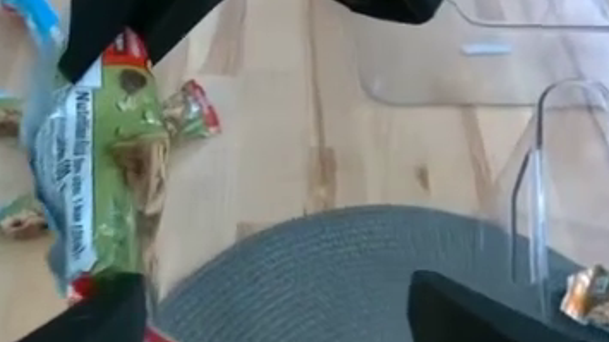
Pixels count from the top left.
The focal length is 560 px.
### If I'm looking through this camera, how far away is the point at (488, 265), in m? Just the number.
0.365

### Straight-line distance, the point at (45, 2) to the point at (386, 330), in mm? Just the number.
340

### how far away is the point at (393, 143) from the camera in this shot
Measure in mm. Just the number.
414

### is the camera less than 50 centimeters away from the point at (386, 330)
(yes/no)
Yes

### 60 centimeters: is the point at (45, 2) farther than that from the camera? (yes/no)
No

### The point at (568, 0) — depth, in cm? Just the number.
53.2

